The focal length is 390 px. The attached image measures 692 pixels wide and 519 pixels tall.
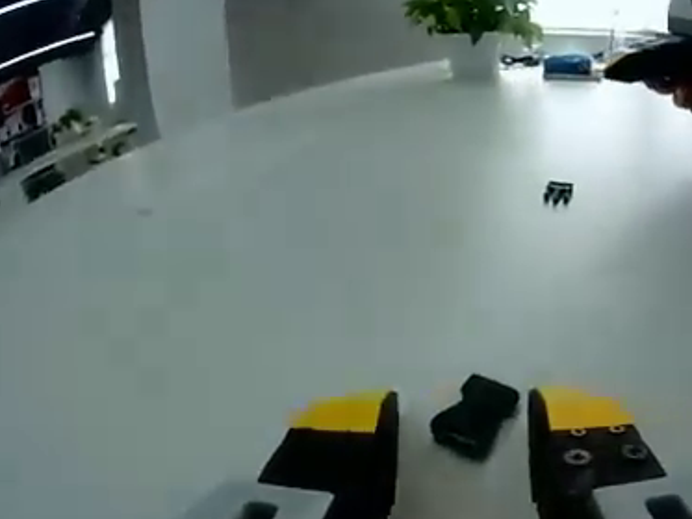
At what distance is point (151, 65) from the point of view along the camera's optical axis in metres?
2.703

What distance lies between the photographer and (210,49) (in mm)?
3055

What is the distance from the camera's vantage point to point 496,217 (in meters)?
0.259

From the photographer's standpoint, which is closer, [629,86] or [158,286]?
[158,286]

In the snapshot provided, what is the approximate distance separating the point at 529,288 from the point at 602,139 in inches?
12.05

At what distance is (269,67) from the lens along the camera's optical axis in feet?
11.483

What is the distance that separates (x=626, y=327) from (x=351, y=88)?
3.608 ft

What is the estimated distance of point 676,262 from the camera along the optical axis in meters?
0.167

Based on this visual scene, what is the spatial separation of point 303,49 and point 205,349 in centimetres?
348.9

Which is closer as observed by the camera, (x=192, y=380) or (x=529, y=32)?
(x=192, y=380)

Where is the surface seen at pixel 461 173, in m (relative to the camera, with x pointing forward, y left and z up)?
(0.341, -0.104, 0.079)

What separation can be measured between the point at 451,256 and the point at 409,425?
0.393 feet

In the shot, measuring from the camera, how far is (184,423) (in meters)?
0.157

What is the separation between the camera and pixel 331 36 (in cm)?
287.0

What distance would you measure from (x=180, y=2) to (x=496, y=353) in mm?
3640

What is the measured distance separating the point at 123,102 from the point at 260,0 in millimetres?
1660

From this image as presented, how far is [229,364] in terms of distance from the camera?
0.614 ft

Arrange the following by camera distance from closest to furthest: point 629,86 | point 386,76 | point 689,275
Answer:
point 689,275 < point 629,86 < point 386,76

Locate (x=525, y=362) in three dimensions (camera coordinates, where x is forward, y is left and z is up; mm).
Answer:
(148, -72, -45)

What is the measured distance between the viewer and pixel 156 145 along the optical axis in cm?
84.2

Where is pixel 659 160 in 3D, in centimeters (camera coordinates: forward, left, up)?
(29.1, -30.9, 9.4)

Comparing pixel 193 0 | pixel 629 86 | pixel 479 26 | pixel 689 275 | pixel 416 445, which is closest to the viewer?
pixel 416 445

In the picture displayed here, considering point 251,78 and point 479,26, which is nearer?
point 479,26
